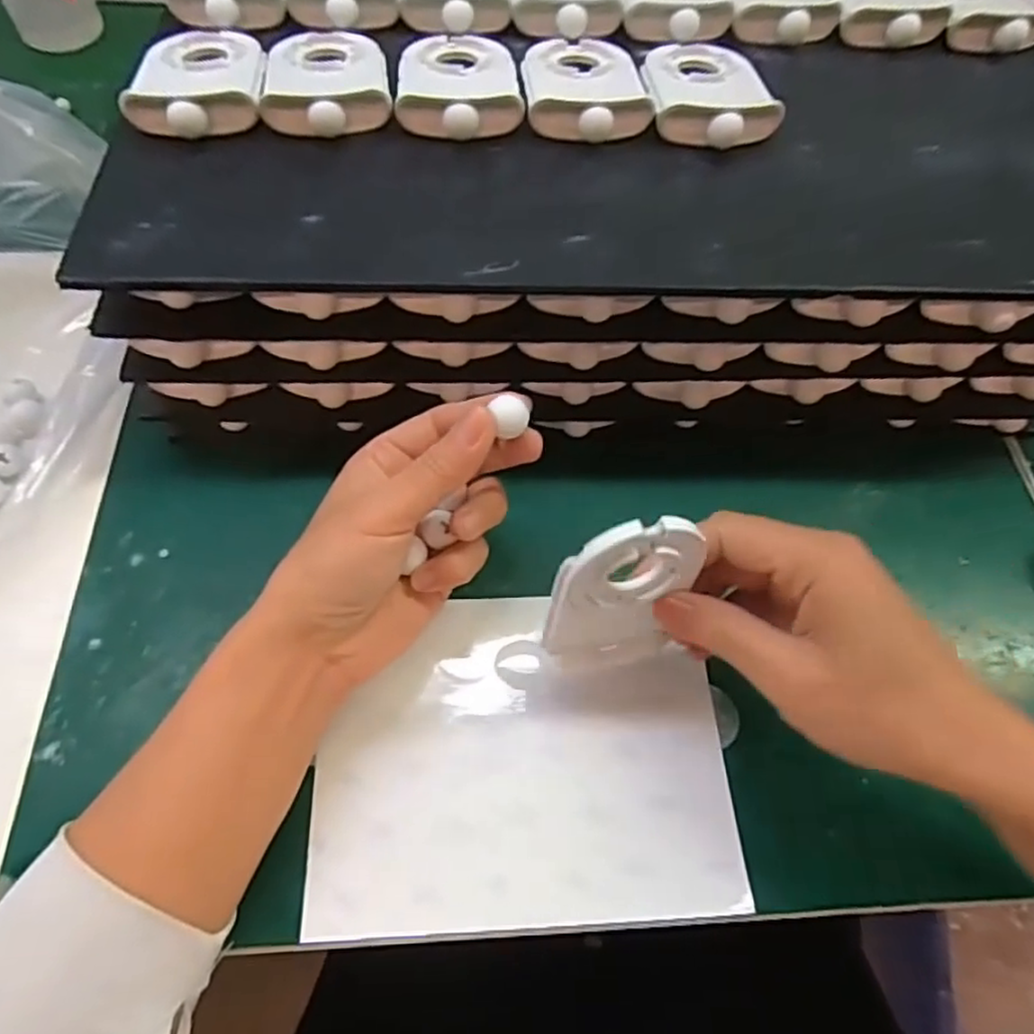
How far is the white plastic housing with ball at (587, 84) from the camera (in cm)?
33.8
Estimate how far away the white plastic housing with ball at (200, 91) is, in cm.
32.9
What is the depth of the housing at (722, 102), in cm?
34.0
